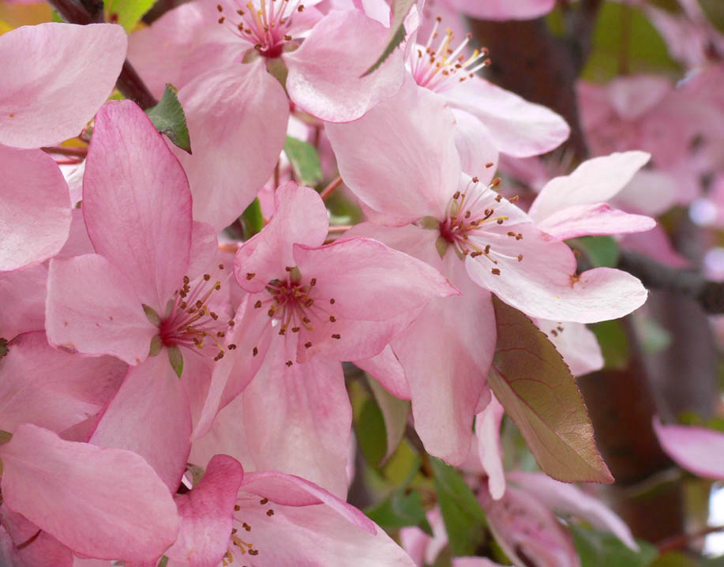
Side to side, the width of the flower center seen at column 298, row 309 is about 1.2 centimetres.
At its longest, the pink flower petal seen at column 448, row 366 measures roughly 2.4 centimetres.
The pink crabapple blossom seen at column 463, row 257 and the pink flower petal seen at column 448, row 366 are 1.5 centimetres apart.
